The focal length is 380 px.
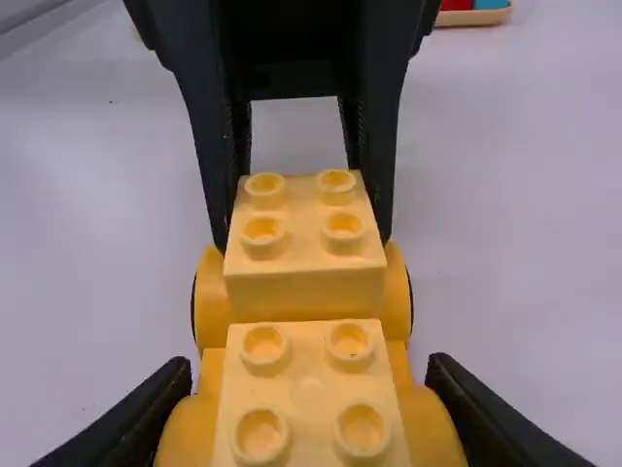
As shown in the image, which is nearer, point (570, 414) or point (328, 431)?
point (328, 431)

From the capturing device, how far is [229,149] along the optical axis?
8.9 centimetres

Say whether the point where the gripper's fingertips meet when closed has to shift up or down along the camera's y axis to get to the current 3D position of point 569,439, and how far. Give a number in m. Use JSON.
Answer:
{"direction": "down", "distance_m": 0.018}

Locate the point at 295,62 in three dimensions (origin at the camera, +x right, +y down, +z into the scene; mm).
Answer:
(-6, -62, 134)

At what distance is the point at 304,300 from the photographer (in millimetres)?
79

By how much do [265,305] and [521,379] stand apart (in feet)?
0.269

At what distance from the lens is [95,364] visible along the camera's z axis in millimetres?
119

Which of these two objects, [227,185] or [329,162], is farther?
[329,162]

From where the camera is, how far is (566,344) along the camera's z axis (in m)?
0.118

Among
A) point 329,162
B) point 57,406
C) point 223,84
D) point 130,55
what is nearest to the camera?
point 223,84

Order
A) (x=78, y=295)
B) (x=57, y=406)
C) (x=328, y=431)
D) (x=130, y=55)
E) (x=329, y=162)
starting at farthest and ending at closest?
1. (x=130, y=55)
2. (x=329, y=162)
3. (x=78, y=295)
4. (x=57, y=406)
5. (x=328, y=431)

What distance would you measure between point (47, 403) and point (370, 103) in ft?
0.404

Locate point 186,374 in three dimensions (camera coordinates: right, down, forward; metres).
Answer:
(-0.029, 0.031, 0.087)

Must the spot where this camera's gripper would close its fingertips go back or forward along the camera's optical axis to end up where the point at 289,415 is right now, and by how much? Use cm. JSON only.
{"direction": "back", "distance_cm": 3.2}

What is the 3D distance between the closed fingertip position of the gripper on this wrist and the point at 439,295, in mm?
61

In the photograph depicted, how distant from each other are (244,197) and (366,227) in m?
0.030

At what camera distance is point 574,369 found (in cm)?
11.2

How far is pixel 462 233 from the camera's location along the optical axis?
0.515 ft

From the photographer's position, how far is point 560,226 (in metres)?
0.158

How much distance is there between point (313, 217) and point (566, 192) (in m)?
0.149

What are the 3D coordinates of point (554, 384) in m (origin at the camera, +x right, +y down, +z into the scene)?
(0.070, 0.042, 0.109)

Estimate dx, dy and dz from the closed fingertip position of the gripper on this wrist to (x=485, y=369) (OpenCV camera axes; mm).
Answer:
(51, 4, 18)

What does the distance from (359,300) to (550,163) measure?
16.6 centimetres

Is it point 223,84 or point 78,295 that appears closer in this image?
point 223,84

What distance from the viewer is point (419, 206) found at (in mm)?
170

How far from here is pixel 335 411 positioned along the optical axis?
64 mm
